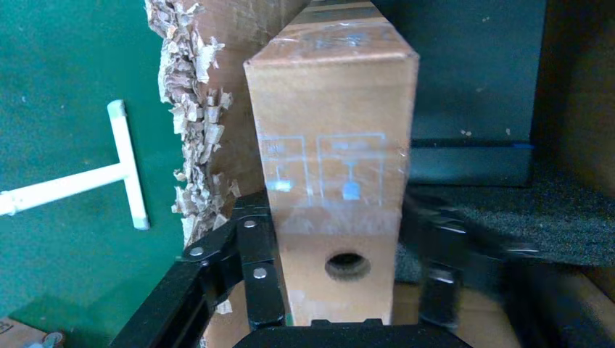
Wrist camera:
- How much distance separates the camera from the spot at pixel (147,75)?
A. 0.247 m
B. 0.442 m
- B.
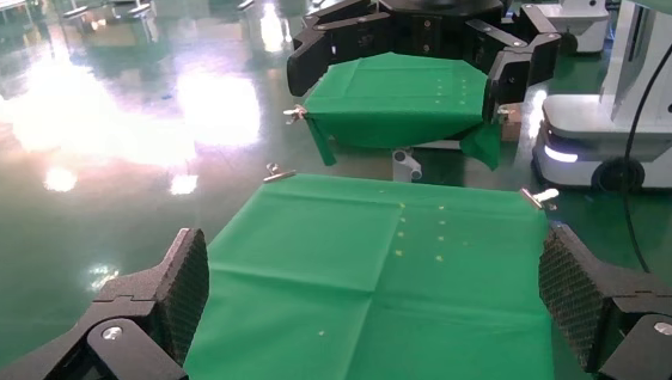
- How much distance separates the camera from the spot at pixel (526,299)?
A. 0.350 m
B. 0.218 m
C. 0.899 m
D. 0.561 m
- C.
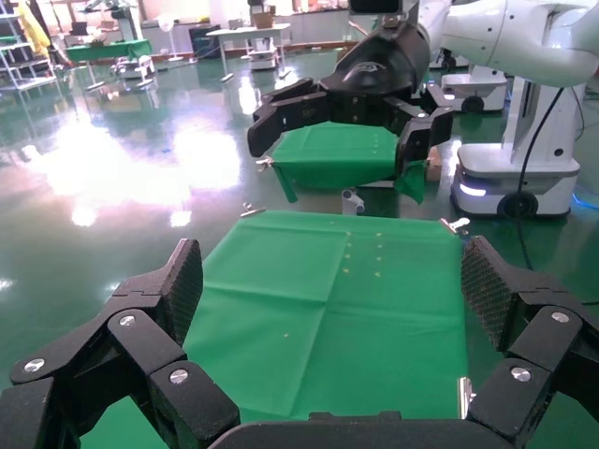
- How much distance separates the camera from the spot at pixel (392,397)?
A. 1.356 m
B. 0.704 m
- B.
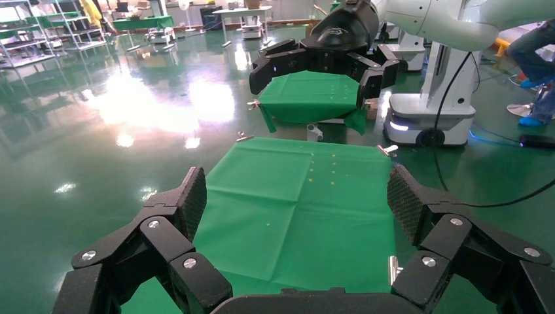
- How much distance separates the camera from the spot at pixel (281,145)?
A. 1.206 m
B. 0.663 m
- A.
